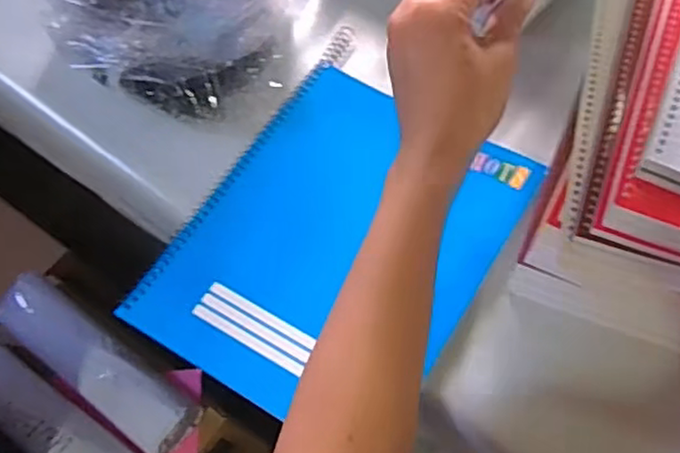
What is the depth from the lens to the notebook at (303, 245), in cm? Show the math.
Edge pixels: (390, 95), (210, 377)
Physical span across the view ≈ 23.8 cm
Span in pixels = √((390 − 210)² + (377 − 95)²) = 335 px
Focal length ≈ 660 px
Distance = focal length × physical span ÷ span in pixels = 660 × 23.8 ÷ 335 = 46.9 cm
